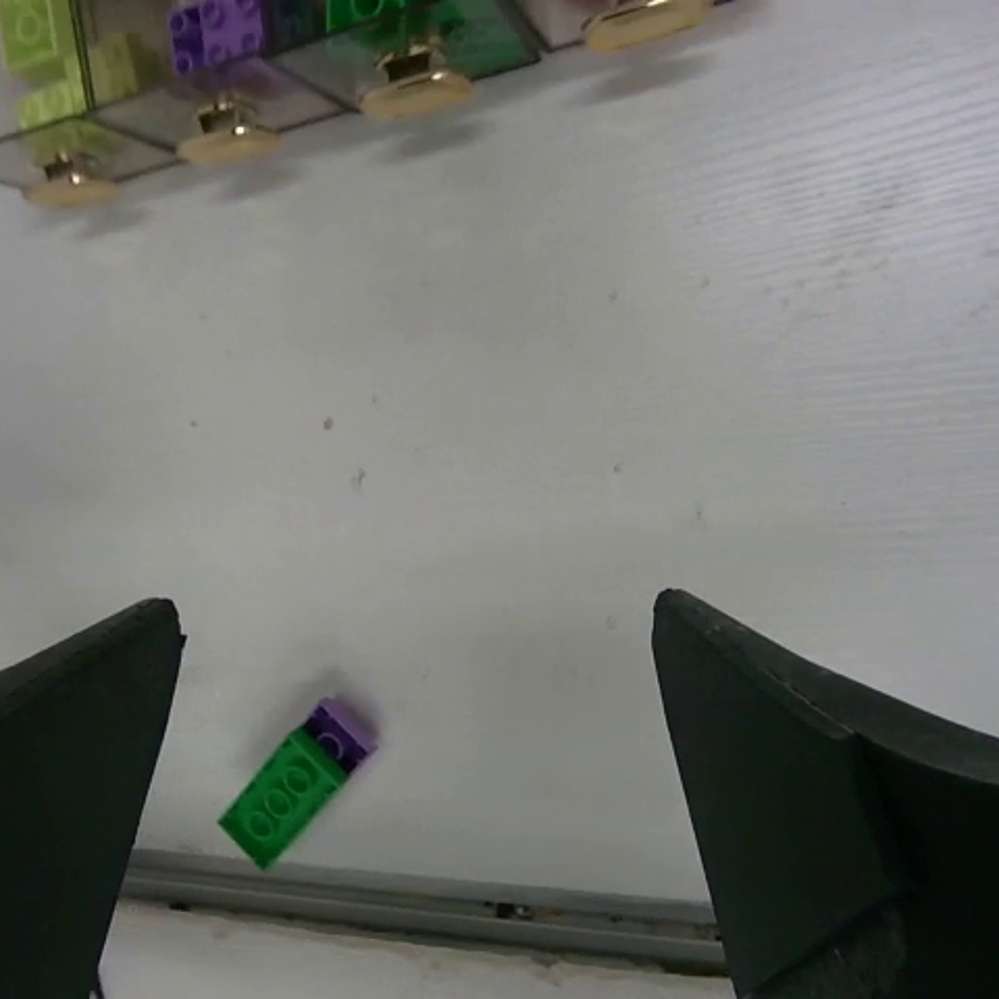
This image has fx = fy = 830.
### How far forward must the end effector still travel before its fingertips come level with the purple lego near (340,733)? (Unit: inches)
~2.8 in

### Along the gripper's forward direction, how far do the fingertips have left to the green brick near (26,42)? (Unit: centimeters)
~30.3 cm

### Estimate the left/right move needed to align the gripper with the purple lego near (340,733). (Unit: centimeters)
3.8 cm to the left

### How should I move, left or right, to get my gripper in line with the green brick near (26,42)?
Left

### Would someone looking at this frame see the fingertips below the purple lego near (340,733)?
No

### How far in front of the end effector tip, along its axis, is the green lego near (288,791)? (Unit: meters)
~0.052 m

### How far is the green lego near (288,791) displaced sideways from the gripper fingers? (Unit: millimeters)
61 mm to the left

